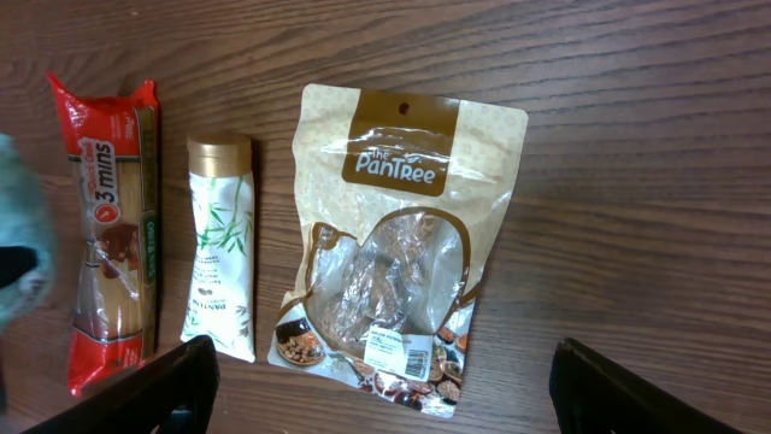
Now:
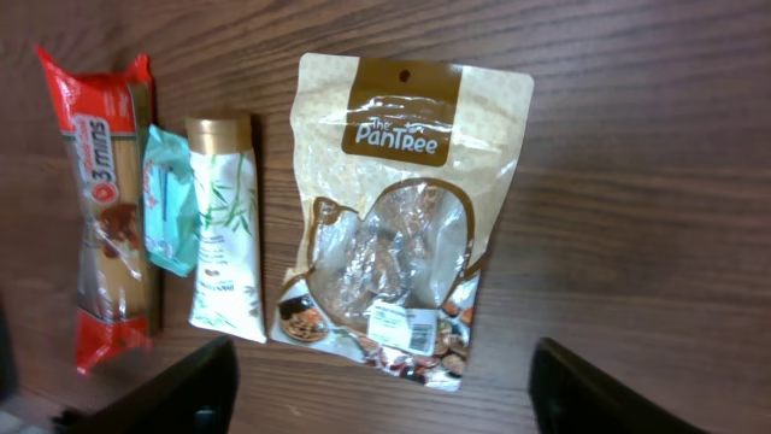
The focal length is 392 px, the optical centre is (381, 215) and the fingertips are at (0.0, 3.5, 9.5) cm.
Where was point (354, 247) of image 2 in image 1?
[352, 273]
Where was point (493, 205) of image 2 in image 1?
[488, 234]
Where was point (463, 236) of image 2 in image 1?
[459, 264]
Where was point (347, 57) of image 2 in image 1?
[349, 89]
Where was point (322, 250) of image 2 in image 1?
[320, 274]
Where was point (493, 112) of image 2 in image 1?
[489, 145]
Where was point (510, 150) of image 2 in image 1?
[505, 181]
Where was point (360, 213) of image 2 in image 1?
[359, 240]
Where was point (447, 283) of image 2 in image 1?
[443, 310]
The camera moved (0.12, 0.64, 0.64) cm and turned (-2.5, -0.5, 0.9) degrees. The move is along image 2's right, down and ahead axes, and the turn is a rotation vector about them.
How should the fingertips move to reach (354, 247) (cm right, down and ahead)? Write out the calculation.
Same point in image 1: (352, 273)
Lens distortion: small
Corrected for the turn = (352, 273) rotated by (2.5, 0.5, -0.9) degrees = (356, 256)
Parallax in y = 256 - 247 = 9 px, too small to triangulate
Estimated depth ~ 28.8 cm
Right of the camera = (x - centre x) * depth / focal length = (354 - 381) * 28.8 / 392 = -2.0 cm
Down from the camera = (y - centre y) * depth / focal length = (247 - 215) * 28.8 / 392 = 2.4 cm
From the fingertips = (right, down, depth) - fingertips = (-2.0, 2.4, 28.8) - (0.0, 3.5, 9.5) = (-2.0, -1.1, 19.3) cm
Between the fingers? no
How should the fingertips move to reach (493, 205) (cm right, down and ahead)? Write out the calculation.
Same point in image 1: (488, 234)
Lens distortion: small
Corrected for the turn = (488, 234) rotated by (2.5, 0.5, -0.9) degrees = (492, 215)
Parallax in y = 215 - 205 = 10 px
Pixels from centre = 215 - 215 = 0 px
Depth = (focal length * move down - pixels from centre * move ahead) / parallax = (392 * 0.64 - 0 * 0.64) / 10 = (250.88 - 0) / 10 = 250.88 / 10 = 25.1 cm
Right of the camera = (x - centre x) * depth / focal length = (493 - 381) * 25.1 / 392 = 7.2 cm
Down from the camera = (y - centre y) * depth / focal length = (205 - 215) * 25.1 / 392 = -0.6 cm
From the fingertips = (right, down, depth) - fingertips = (7.2, -0.6, 25.1) - (0.0, 3.5, 9.5) = (7.2, -4.1, 15.6) cm
Between the fingers? no
